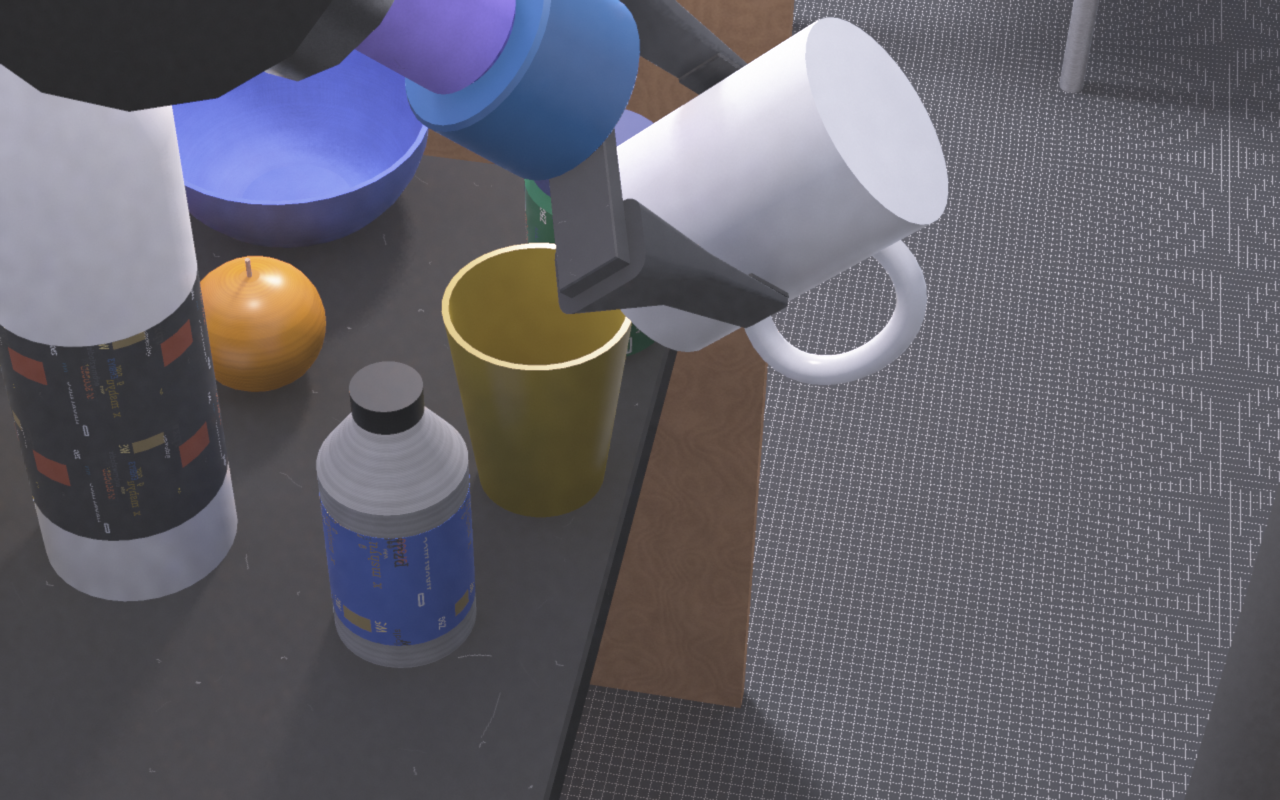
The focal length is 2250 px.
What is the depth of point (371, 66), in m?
1.230
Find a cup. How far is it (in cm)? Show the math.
Location: (534, 408)
Opposite edges: (520, 245), (579, 507)
Apparent size = √((579 − 520)² + (507 − 245)²) = 269 px
Real size ≈ 12.6 cm
Distance = focal length × real size ÷ apparent size = 2250 × 12.6 ÷ 269 = 105.4 cm
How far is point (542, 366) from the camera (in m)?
0.975
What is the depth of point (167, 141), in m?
0.881
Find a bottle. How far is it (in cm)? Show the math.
Location: (397, 523)
Opposite edges: (323, 522), (470, 506)
Apparent size = √((470 − 323)² + (522 − 506)²) = 148 px
Real size ≈ 6.2 cm
Distance = focal length × real size ÷ apparent size = 2250 × 6.2 ÷ 148 = 94.3 cm
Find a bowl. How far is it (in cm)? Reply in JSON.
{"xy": [300, 154], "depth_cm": 124.5}
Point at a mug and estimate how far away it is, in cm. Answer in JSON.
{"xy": [797, 188], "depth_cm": 68.4}
